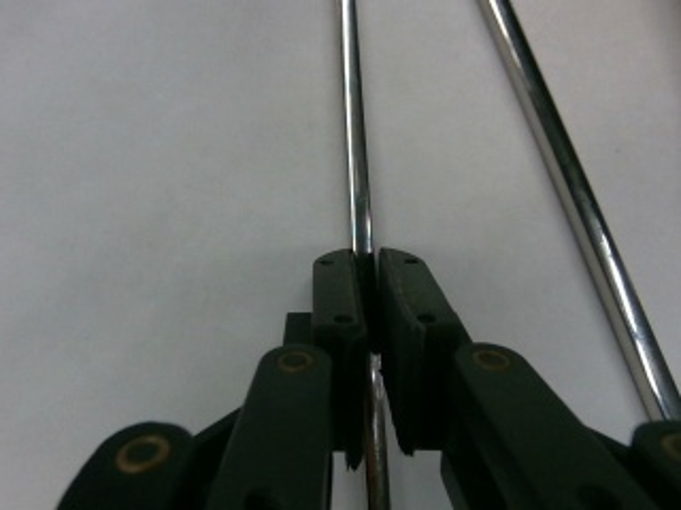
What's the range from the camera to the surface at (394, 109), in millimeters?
106 millimeters, roughly.

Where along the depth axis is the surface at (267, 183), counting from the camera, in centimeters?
The surface at (267, 183) sits about 10.6 centimeters away.

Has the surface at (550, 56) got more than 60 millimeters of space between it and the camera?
yep

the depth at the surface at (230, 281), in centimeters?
The depth is 10.8 centimeters.

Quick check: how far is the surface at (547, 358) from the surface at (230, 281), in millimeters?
Close to 79 millimeters.

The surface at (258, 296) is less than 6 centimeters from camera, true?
nope

